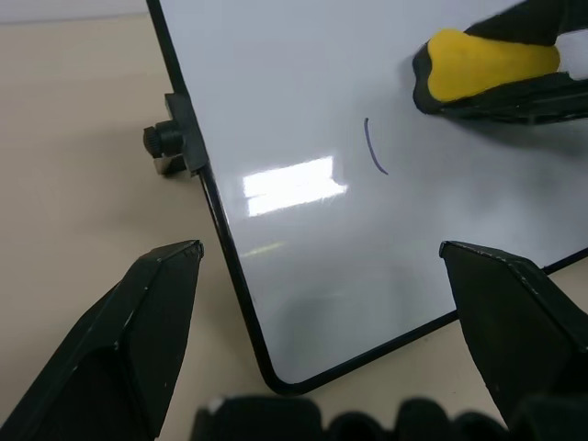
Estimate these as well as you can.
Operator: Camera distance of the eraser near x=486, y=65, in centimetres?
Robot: about 16.9 cm
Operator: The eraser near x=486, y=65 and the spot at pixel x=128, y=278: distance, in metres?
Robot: about 0.180 m
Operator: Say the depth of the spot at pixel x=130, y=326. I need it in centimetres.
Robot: about 6.2 cm
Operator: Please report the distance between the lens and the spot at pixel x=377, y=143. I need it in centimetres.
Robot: about 17.2 cm
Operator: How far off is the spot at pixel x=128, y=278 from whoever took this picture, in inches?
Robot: about 2.8 in
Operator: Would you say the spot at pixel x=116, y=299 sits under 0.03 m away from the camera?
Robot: no
